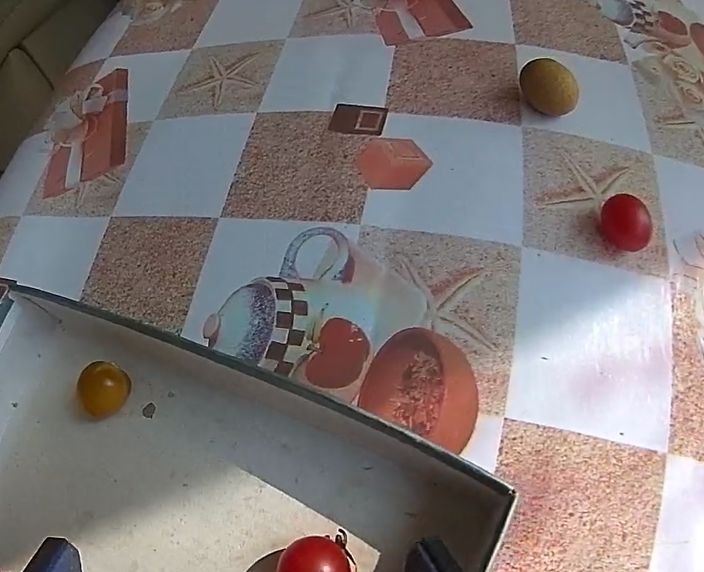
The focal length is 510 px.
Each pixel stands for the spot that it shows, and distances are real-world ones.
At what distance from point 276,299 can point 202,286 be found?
0.034 metres

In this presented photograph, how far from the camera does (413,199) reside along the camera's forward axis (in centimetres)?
21.0

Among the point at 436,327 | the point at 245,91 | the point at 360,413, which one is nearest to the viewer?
the point at 360,413

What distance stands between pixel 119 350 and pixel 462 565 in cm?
15.5

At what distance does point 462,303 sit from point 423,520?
78 mm

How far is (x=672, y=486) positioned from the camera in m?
0.144

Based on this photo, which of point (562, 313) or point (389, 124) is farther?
point (389, 124)

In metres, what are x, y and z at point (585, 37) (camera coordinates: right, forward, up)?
(0.138, 0.247, 0.148)

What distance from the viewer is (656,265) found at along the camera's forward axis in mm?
181

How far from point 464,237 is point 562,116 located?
0.089 metres

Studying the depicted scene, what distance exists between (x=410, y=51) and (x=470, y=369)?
0.176m

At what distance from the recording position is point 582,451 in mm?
155

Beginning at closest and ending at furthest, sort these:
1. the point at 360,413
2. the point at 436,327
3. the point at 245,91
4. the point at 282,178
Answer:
1. the point at 360,413
2. the point at 436,327
3. the point at 282,178
4. the point at 245,91

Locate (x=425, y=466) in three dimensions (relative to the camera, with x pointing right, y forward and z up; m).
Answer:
(0.024, 0.147, -0.053)

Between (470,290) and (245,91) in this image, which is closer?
(470,290)

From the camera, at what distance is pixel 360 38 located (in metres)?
0.268

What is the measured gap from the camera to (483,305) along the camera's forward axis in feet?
0.604

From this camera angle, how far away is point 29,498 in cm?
17.2

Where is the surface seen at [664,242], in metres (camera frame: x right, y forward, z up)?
(0.131, 0.185, 0.026)

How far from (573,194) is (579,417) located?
0.092 metres

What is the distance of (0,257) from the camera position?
0.237 metres

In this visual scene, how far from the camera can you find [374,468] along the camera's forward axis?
0.161m
